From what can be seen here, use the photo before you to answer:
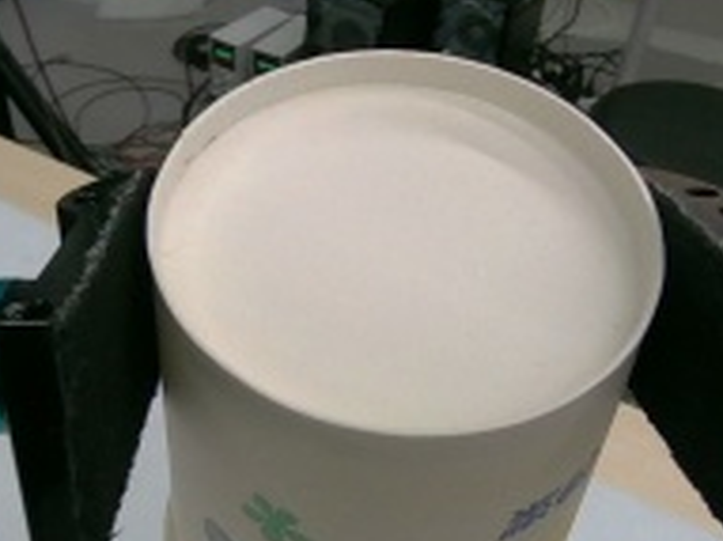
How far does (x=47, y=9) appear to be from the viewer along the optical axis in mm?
2268

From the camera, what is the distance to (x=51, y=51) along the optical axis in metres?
2.09

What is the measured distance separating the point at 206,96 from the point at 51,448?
1947mm

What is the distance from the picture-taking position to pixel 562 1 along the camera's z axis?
2493 millimetres

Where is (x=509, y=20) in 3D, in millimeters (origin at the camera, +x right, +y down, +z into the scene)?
(299, -510, 1698)

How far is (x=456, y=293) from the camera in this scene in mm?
87

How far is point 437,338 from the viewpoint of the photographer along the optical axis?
8.3cm

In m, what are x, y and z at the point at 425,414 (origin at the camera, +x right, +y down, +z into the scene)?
(0.006, 0.013, 0.077)

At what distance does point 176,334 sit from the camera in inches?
3.32

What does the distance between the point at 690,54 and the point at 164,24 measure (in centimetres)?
148.3

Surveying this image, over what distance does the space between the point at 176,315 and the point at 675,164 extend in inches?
42.20

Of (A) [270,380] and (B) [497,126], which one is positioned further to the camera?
(B) [497,126]

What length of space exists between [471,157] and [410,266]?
0.02 meters

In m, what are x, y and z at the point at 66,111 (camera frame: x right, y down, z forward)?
(-0.688, -0.370, 1.883)

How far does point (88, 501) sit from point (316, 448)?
0.02 meters

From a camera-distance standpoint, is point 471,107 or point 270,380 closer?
point 270,380

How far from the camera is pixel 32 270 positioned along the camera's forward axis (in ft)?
1.60

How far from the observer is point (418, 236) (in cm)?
9.2

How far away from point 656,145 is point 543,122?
1.07m

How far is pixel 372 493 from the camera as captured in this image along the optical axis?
0.263 ft
